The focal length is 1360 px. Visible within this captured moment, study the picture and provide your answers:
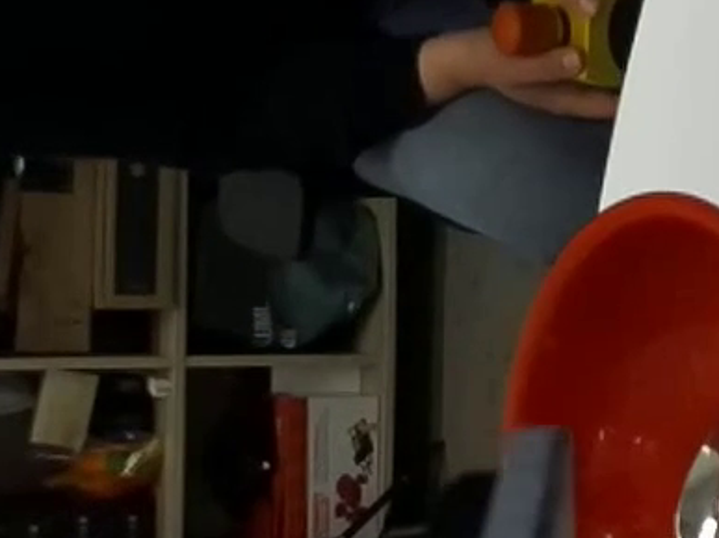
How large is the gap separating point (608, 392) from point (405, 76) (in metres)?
0.684

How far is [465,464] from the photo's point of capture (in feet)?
7.188

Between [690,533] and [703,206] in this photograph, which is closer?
[703,206]

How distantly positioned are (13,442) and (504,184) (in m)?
1.260

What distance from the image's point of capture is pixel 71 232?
207.6 centimetres

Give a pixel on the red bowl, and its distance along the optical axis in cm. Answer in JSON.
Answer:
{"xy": [653, 342], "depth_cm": 38.6}

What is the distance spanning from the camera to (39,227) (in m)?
2.066

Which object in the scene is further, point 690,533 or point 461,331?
point 461,331

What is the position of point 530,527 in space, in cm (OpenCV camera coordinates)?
(1.6, 2.5, 13.2)

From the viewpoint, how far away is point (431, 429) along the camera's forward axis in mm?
2280

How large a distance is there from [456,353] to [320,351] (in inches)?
8.32

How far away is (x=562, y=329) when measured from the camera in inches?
15.41

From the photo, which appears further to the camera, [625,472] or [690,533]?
[625,472]

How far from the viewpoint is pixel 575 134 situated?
989mm

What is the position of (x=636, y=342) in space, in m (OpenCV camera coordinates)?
(0.079, 0.021, 0.388)

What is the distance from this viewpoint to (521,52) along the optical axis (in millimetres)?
934

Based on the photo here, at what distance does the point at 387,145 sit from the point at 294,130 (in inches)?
3.07

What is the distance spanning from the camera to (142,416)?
7.010ft
